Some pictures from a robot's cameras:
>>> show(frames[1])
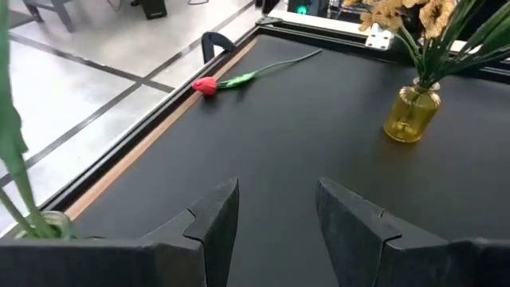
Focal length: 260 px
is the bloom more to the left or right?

right

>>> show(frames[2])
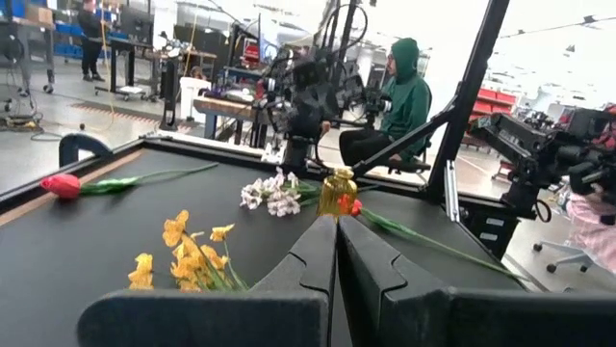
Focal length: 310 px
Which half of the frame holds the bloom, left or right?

left

